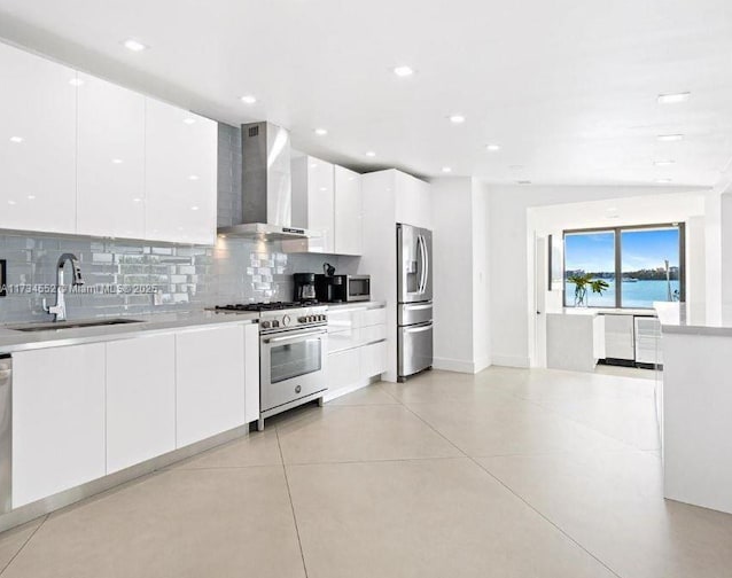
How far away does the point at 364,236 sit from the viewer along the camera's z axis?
5.40 metres

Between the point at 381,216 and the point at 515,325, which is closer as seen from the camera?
the point at 381,216

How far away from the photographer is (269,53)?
106 inches

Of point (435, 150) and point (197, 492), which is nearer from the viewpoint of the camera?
point (197, 492)

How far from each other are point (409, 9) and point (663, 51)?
1402 millimetres

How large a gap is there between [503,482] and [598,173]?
12.7ft

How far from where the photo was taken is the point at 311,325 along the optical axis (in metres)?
4.07

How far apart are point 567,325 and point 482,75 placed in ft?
15.4

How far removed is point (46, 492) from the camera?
2250 mm

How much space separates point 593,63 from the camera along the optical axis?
8.76 feet

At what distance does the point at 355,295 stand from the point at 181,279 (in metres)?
1.88

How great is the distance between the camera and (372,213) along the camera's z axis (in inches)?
210

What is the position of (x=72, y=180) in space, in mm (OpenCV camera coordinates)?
(-1653, -611, 2639)

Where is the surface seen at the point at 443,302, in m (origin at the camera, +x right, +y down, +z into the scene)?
(0.99, 0.17, 5.95)

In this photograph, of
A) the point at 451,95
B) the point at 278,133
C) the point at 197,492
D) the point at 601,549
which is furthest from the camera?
the point at 278,133

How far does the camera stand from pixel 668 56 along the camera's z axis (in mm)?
2545

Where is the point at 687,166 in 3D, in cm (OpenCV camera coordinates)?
(325, -123, 472)

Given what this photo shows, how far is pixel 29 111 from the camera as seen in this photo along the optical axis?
8.02ft

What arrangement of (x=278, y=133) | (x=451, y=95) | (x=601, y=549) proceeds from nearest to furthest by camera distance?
(x=601, y=549) → (x=451, y=95) → (x=278, y=133)

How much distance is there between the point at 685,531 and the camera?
85.2 inches

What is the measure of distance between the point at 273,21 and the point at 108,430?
2.30m

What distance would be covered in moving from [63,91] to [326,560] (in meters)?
2.76

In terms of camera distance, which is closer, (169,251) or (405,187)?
(169,251)
